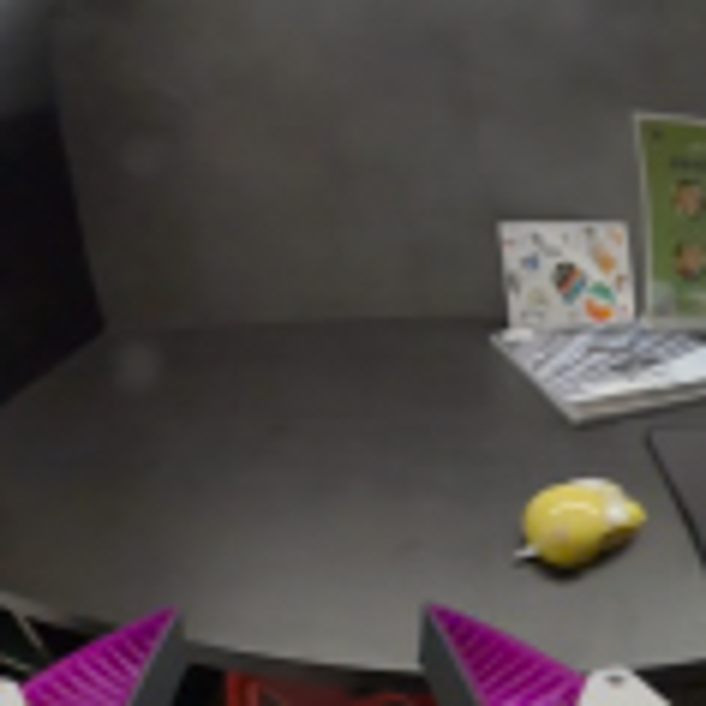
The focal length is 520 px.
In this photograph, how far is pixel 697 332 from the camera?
2.194ft

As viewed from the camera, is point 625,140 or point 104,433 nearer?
point 104,433

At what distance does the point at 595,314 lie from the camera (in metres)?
0.716

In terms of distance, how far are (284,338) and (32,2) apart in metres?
0.798

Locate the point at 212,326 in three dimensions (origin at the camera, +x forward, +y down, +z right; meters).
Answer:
(0.864, -0.048, -0.235)

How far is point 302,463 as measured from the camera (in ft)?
1.507

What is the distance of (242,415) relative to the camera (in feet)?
1.811

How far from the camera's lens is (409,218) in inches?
30.10

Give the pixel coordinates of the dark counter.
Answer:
(218, 433)

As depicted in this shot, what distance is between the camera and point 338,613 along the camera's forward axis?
0.974 ft

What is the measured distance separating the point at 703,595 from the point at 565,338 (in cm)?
43.7

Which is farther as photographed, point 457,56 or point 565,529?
point 457,56

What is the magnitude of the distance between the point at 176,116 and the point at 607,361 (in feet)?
2.373

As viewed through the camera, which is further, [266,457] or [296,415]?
[296,415]

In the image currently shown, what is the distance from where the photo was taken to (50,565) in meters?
0.338

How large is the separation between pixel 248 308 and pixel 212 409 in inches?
12.48

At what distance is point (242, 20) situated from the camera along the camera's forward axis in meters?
0.683

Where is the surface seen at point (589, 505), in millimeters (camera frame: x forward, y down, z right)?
(319, 98, 163)

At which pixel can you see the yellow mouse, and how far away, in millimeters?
(583,523), 311 millimeters
